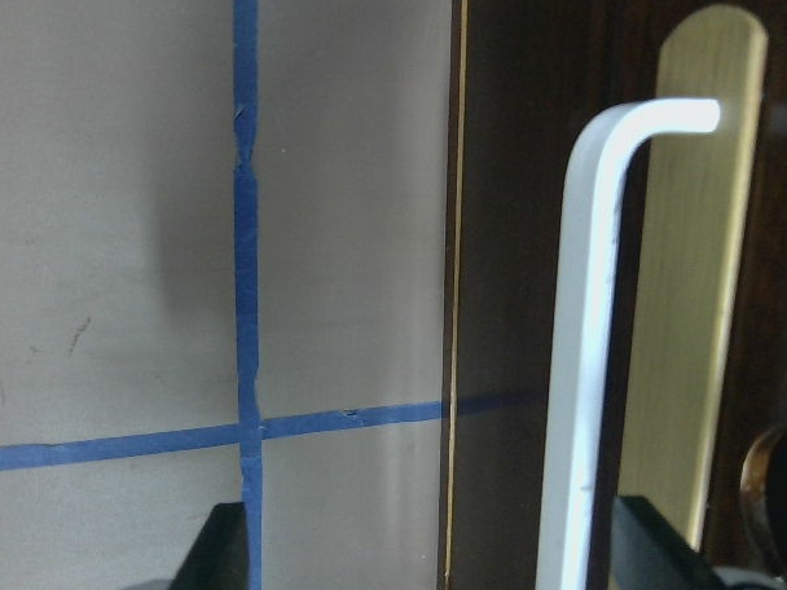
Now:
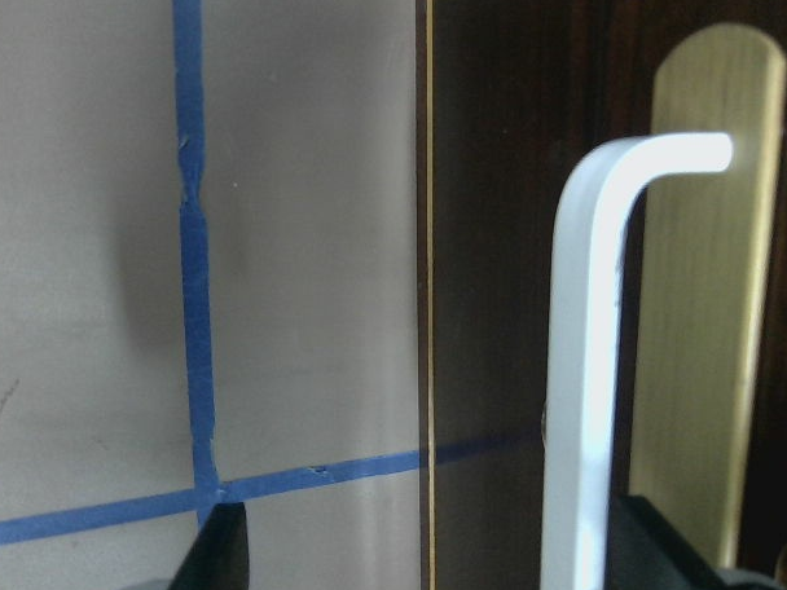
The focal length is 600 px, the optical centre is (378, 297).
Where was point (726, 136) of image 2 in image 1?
[715, 101]
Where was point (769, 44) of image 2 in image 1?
[753, 21]
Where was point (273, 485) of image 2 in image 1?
[308, 426]
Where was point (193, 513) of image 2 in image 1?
[236, 445]
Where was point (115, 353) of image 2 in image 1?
[174, 299]
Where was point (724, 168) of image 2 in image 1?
[712, 129]
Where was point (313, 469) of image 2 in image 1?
[345, 412]
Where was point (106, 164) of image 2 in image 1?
[171, 129]
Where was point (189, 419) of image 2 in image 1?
[236, 361]
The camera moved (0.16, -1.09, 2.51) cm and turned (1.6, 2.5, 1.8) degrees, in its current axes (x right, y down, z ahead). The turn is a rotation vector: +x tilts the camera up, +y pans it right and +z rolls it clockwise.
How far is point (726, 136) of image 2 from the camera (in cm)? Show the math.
Same point in image 1: (715, 101)
Lens distortion: small
With the camera's turn undone = (715, 101) rotated by (-1.6, -2.5, -1.8) degrees = (673, 114)
Shift in x = 673 − 726 = -53 px
Pixels from centre = 673 − 378 = 295 px
Depth = (focal length × move right − pixels from centre × move ahead) ÷ shift = (600 × 0.16 − 295 × 2.51) ÷ (-53) = (96 − 740.45) ÷ (-53) = -644.45 ÷ (-53) = 12.2 cm
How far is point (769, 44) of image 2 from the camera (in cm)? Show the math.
Same point in image 1: (753, 21)
Lens distortion: small
With the camera's turn undone = (753, 21) rotated by (-1.6, -2.5, -1.8) degrees = (705, 37)
Shift in x = 705 − 769 = -64 px
Pixels from centre = 705 − 378 = 327 px
Depth = (focal length × move right − pixels from centre × move ahead) ÷ shift = (600 × 0.16 − 327 × 2.51) ÷ (-64) = (96 − 820.77) ÷ (-64) = -724.77 ÷ (-64) = 11.3 cm
